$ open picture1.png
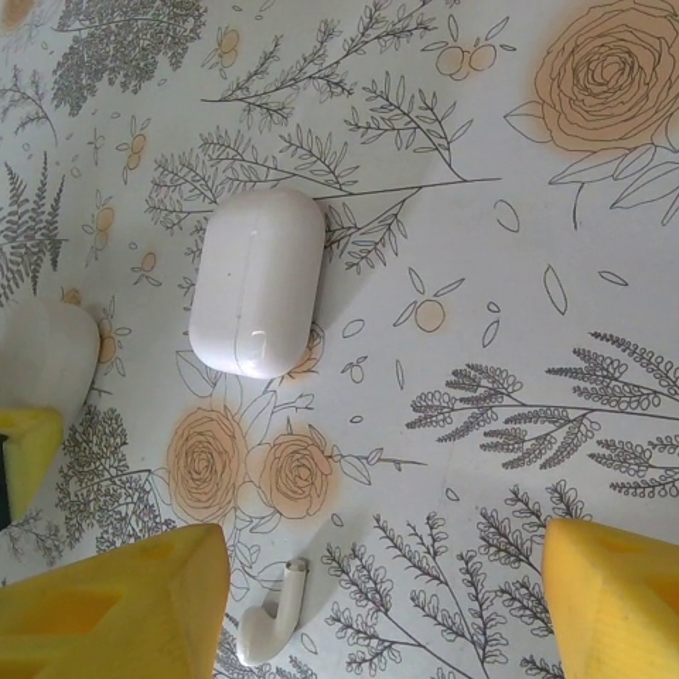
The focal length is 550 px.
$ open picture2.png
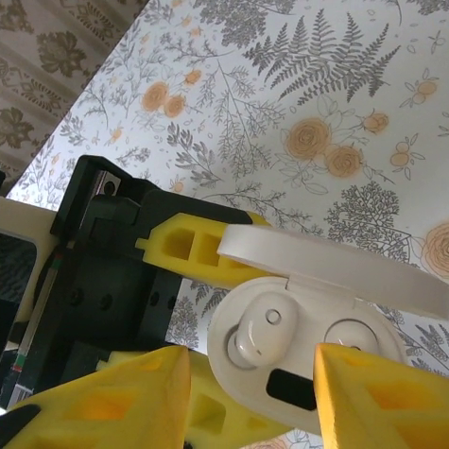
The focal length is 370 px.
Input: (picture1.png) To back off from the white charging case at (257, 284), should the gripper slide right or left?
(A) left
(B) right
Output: (B) right
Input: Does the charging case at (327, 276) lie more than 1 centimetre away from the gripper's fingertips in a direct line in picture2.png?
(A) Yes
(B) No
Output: (A) Yes
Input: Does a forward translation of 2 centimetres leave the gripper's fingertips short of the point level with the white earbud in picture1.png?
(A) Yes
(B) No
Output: (A) Yes
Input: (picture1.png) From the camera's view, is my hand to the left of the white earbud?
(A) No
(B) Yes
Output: (A) No
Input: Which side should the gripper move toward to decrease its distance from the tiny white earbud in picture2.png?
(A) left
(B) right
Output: (B) right
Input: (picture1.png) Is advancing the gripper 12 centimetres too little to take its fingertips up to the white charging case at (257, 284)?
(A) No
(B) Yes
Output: (A) No
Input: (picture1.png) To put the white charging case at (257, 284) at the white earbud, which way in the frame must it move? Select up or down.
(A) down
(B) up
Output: (A) down
